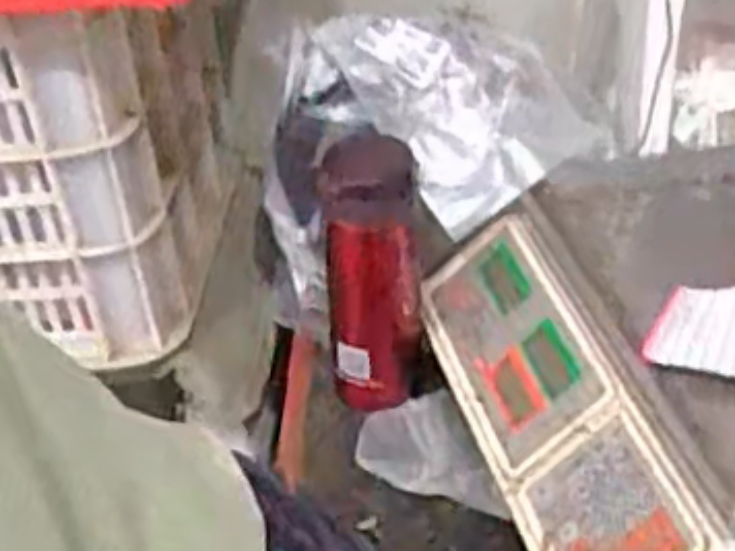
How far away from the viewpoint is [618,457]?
70.3 cm

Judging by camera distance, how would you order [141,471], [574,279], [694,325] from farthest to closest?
[574,279] > [694,325] > [141,471]

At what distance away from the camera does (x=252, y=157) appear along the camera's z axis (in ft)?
3.739

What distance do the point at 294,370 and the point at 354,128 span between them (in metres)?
0.214

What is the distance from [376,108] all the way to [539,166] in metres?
0.125

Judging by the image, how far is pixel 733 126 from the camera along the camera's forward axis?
0.919 meters

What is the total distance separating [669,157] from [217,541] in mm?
652

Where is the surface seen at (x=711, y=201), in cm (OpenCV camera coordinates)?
(26.3, -5.7, 89.9)

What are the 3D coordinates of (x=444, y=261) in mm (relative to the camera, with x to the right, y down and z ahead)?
(58, -11, 880)

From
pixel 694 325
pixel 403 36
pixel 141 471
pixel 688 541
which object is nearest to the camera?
pixel 141 471

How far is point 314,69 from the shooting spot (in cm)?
87.9

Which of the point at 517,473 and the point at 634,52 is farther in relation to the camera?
the point at 634,52

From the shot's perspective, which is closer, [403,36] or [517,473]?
[517,473]

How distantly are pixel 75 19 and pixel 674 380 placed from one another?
42.2 cm

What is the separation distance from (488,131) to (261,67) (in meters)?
0.301

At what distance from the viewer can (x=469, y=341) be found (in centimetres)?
83.4

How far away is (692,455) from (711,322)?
8.9cm

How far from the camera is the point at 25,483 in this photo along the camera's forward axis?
0.817ft

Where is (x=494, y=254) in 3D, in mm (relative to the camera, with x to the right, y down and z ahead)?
(94, -15, 875)

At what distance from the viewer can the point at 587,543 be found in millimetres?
689

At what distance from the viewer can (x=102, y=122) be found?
2.589ft

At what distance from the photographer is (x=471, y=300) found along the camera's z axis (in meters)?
0.857
